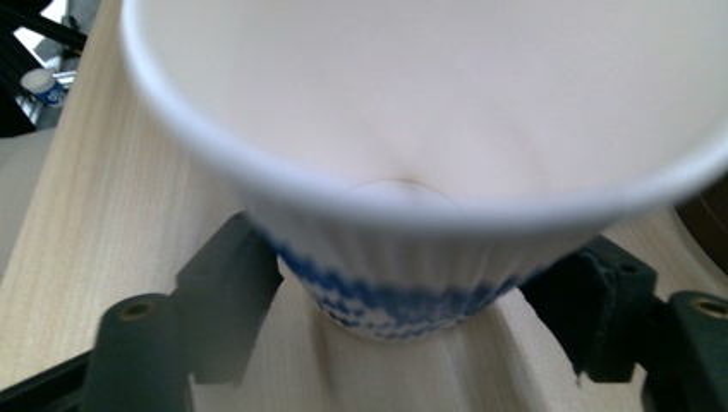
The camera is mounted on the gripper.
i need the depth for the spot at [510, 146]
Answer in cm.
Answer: The spot at [510, 146] sits about 8.1 cm away.
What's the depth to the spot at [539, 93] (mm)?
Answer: That's 73 mm.
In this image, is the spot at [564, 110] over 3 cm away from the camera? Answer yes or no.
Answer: Yes.
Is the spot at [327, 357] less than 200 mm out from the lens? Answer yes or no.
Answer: Yes.
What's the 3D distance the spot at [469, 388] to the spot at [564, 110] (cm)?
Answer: They're about 7.9 cm apart.
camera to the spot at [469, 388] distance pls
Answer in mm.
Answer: About 105 mm from the camera.
